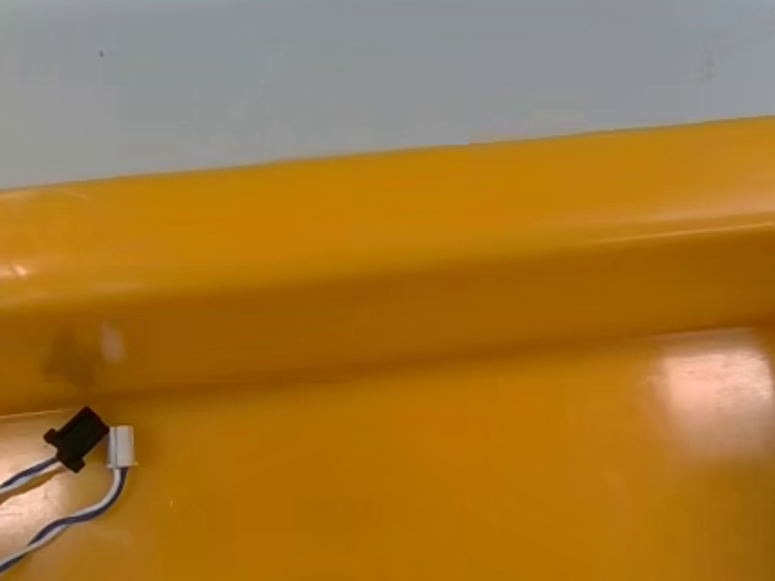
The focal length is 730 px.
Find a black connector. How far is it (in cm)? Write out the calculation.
Pixel: (76, 440)
Endpoints: (56, 459), (99, 416)
Size in the image = √((99 − 56)² + (459 − 416)²) = 61 px
Physical size ≈ 1.1 cm
Distance from the camera = focal length × physical size / size in the image = 730 × 1.1 / 61 = 13.2 cm
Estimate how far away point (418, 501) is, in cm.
14.9
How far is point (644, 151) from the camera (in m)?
0.09
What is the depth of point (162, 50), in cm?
15.7
